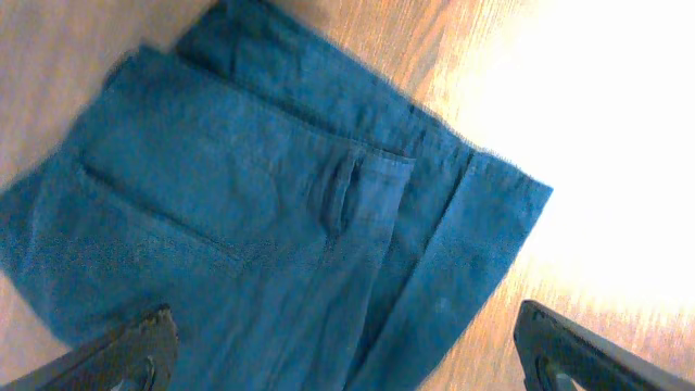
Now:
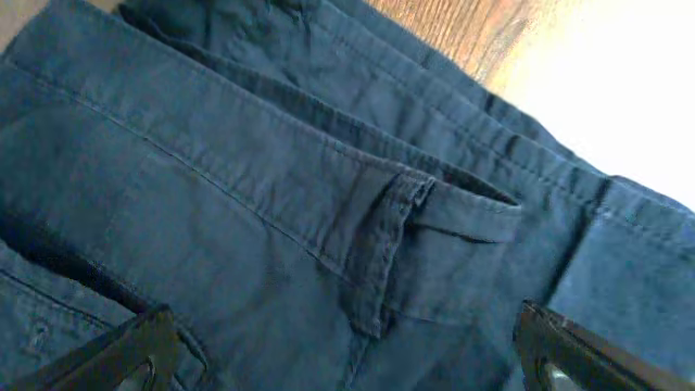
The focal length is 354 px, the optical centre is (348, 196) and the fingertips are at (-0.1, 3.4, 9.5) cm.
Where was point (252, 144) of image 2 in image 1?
[266, 136]
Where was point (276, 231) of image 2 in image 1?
[283, 185]
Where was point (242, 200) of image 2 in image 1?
[262, 169]
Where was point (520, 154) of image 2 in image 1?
[428, 138]
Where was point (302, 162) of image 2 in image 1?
[297, 146]
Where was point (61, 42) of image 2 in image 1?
[144, 75]
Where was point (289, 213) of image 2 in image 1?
[290, 174]
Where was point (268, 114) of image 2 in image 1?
[276, 118]
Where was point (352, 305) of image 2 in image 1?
[325, 220]
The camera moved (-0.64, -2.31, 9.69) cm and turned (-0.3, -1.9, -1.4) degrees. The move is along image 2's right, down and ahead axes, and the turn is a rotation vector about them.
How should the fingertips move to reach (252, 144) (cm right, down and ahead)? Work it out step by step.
Same point in image 1: (266, 136)
Lens distortion: small
Without the rotation = (266, 136) rotated by (0.3, 1.9, 1.4) degrees = (280, 133)
Shift in x = 280 - 252 = 28 px
Pixels from centre = 280 - 348 = -68 px
Depth = (focal length * move right - pixels from centre * move ahead) / shift = (354 * (-0.64) - (-68) * 9.69) / 28 = (-226.56 - (-658.92)) / 28 = 432.36 / 28 = 15.4 cm
Right of the camera = (x - centre x) * depth / focal length = (252 - 348) * 15.4 / 354 = -4.2 cm
Down from the camera = (y - centre y) * depth / focal length = (144 - 196) * 15.4 / 354 = -2.3 cm
From the fingertips = (right, down, depth) - fingertips = (-4.2, -2.3, 15.4) - (-0.1, 3.4, 9.5) = (-4.1, -5.7, 5.9) cm
Is that point where the fingertips would close? no
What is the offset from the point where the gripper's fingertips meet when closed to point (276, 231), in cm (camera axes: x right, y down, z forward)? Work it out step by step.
Same point in image 1: (283, 185)
Lens distortion: small
Without the rotation = (283, 185) rotated by (0.3, 1.9, 1.4) degrees = (295, 182)
Shift in y = 182 - 231 = -49 px
Pixels from centre = 182 - 196 = -14 px
Depth = (focal length * move down - pixels from centre * move ahead) / shift = (354 * (-2.31) - (-14) * 9.69) / (-49) = (-817.74 - (-135.66)) / (-49) = -682.08 / (-49) = 13.9 cm
Right of the camera = (x - centre x) * depth / focal length = (276 - 348) * 13.9 / 354 = -2.8 cm
Down from the camera = (y - centre y) * depth / focal length = (231 - 196) * 13.9 / 354 = 1.4 cm
From the fingertips = (right, down, depth) - fingertips = (-2.8, 1.4, 13.9) - (-0.1, 3.4, 9.5) = (-2.7, -2.0, 4.4) cm
Is that point where the fingertips would close? no
